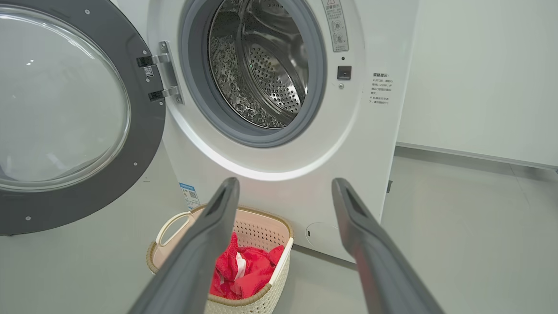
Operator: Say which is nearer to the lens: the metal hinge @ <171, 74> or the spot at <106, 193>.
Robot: the spot at <106, 193>
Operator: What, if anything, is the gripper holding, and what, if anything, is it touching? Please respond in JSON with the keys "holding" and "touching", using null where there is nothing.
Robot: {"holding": null, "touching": null}
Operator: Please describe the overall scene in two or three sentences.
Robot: A white front-loading washing machine stands on a pale grey floor with its round door swung open to the left, revealing a metal drum. Below the opening is a light-coloured basket with handles that contains bright red fabric with a small white part. Two dark gripper fingers extend into the view from the bottom edge.
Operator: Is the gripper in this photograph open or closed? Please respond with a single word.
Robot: Open
